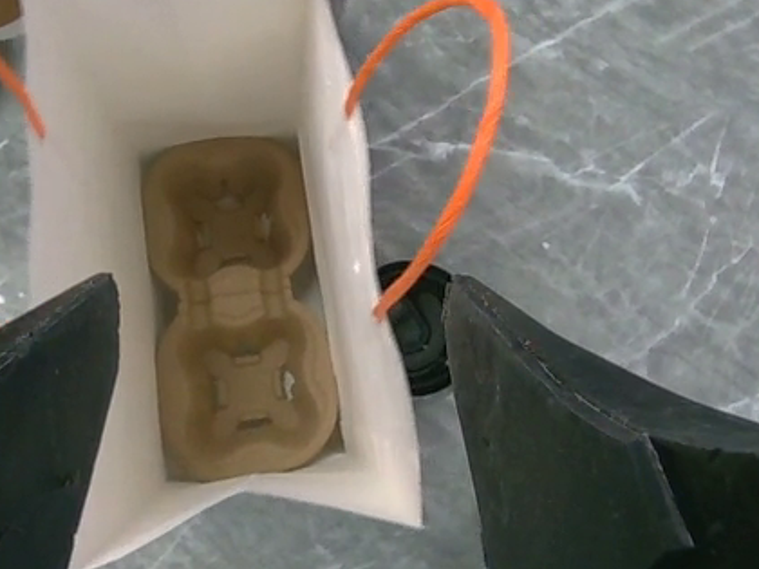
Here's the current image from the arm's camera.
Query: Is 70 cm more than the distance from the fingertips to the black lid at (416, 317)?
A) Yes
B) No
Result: A
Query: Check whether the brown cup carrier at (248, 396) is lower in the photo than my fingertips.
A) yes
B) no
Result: A
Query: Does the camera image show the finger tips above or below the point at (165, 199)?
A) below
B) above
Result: A
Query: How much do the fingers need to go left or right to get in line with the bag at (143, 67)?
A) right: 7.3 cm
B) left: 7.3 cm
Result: B
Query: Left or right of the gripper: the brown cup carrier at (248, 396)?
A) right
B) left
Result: B
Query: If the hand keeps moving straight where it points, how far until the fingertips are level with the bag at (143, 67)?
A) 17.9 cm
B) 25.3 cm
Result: A
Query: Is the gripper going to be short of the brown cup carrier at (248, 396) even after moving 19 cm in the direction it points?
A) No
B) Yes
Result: A
